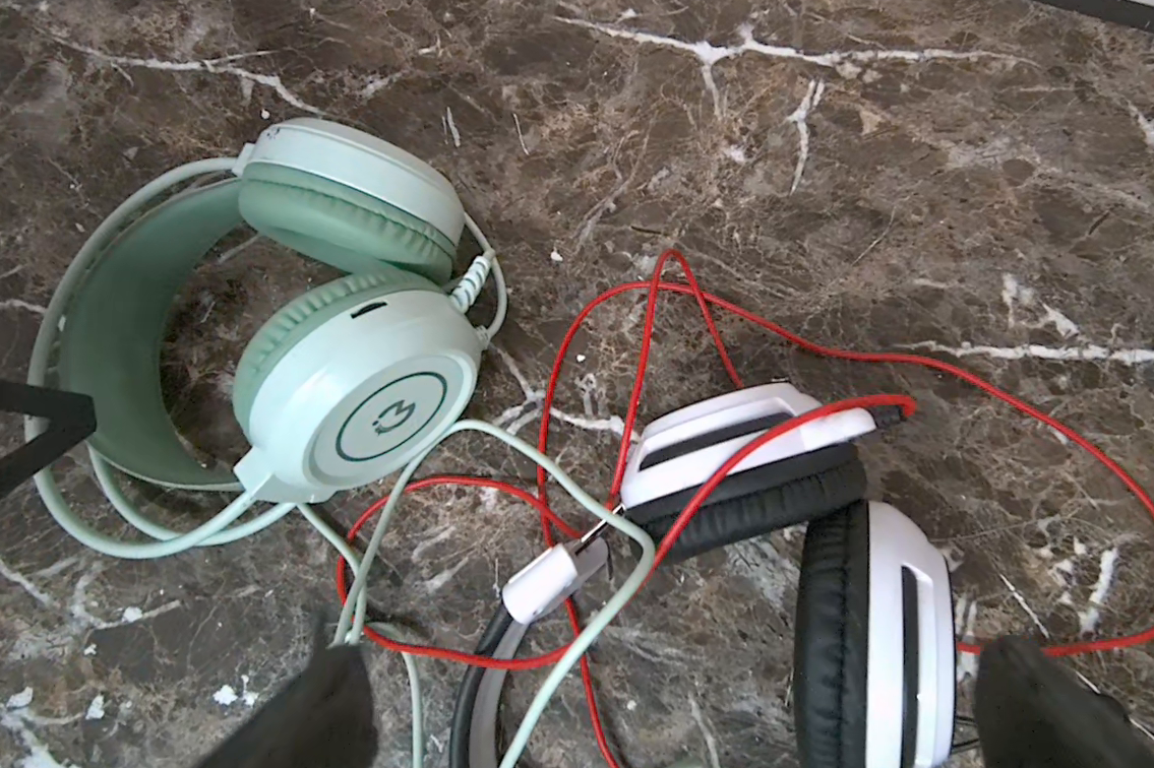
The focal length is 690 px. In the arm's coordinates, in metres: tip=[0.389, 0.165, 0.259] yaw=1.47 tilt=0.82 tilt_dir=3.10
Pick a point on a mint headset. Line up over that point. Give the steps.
Mint headset: at (357, 367)
Where the gripper would land: (704, 590)
Error right in the picture: about -0.124 m
Error up in the picture: about 0.076 m
Picture right, in the arm's axes = (cos(yaw), sin(yaw)) = (cos(1.47), sin(1.47)) = (0.101, 0.995)
Picture up, in the arm's axes = (-sin(yaw), cos(yaw)) = (-0.995, 0.101)
Move = error right * picture right + error up * picture up = -0.124 * (0.101, 0.995) + 0.076 * (-0.995, 0.101) = (-0.088, -0.116) m
Target = tip + move = (0.389, 0.165) + (-0.088, -0.116) = (0.301, 0.049) m
Distance to move = sqrt((-0.088)^2 + (-0.116)^2) = 0.146 m
Lined up before the move (within 0.02 m)? 0.146 >= 0.02, so no
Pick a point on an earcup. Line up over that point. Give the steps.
Earcup: at (832, 609)
Where the gripper would land: (704, 590)
Error right in the picture: about 0.045 m
Error up in the picture: about -0.001 m
Picture right, in the arm's axes = (cos(yaw), sin(yaw)) = (cos(1.47), sin(1.47)) = (0.101, 0.995)
Picture up, in the arm's axes = (-sin(yaw), cos(yaw)) = (-0.995, 0.101)
Move = error right * picture right + error up * picture up = 0.045 * (0.101, 0.995) + (-0.001) * (-0.995, 0.101) = (0.006, 0.045) m
Target = tip + move = (0.389, 0.165) + (0.006, 0.045) = (0.395, 0.210) m
Distance to move = sqrt(0.006^2 + 0.045^2) = 0.045 m
Lined up before the move (within 0.02 m)? 0.045 >= 0.02, so no
